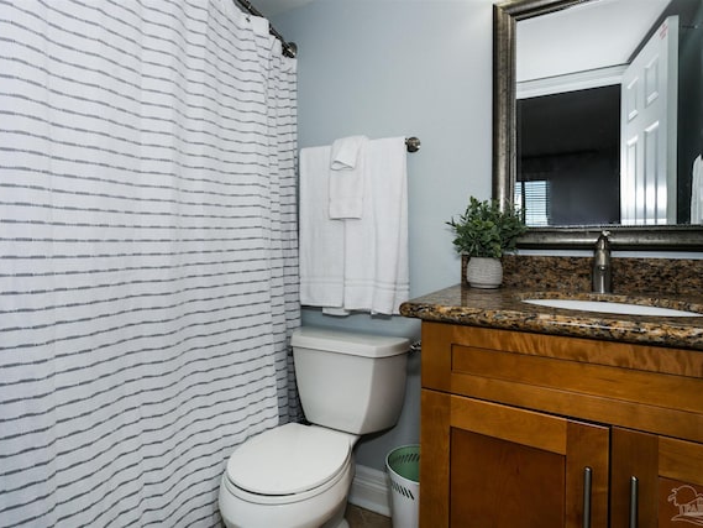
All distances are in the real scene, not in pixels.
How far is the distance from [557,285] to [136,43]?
1498 millimetres

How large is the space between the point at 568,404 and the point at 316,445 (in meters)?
0.84

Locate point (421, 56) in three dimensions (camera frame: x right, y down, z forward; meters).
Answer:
(0.28, -0.83, 1.62)

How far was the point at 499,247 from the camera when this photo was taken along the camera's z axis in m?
1.36

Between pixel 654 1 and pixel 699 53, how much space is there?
222 millimetres

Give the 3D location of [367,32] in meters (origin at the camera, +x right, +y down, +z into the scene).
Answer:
(0.07, -1.00, 1.73)

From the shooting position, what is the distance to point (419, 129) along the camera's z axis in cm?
163

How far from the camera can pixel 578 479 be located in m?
0.87

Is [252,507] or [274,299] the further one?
[274,299]

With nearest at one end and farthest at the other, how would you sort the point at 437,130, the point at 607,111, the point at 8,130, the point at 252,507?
the point at 8,130 → the point at 252,507 → the point at 607,111 → the point at 437,130

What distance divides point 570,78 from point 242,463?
168 cm

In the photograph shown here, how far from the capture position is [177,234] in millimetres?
1234

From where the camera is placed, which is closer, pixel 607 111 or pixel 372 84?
pixel 607 111

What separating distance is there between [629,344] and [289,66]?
67.7 inches

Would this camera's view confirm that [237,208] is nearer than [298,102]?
Yes

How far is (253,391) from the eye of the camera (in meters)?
1.55

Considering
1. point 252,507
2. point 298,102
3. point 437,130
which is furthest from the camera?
point 298,102

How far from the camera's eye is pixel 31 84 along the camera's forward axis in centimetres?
86

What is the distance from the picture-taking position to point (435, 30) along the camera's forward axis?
1588mm

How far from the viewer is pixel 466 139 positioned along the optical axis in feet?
5.10

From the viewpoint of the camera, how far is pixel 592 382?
0.85 metres

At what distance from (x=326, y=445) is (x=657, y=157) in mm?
1415

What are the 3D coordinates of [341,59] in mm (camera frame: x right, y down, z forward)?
(-46, -915, 1804)
